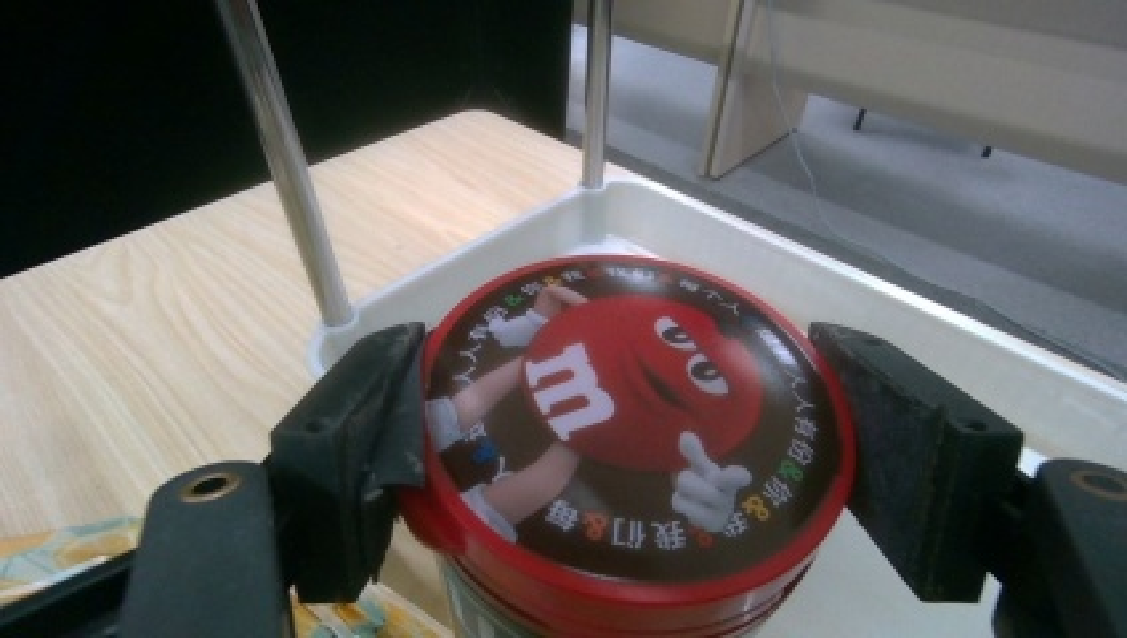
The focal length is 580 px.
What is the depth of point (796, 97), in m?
2.023
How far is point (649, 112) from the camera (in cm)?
222.2
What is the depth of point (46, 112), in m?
0.650
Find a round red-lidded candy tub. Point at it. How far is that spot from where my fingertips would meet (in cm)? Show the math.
Where the fingertips would meet: pixel (608, 352), depth ≈ 11.2 cm
Round red-lidded candy tub: pixel (628, 503), depth ≈ 7.0 cm
Ahead = object depth - fingertip depth = 7.0 - 11.2 = -4.2 cm
Right of the fingertips ≈ -0.1 cm
Down from the fingertips ≈ 1.6 cm
Straight-line distance = sqrt(ahead^2 + right^2 + down^2) = sqrt((-4.2)^2 + (-0.1)^2 + 1.6^2) = 4.5 cm
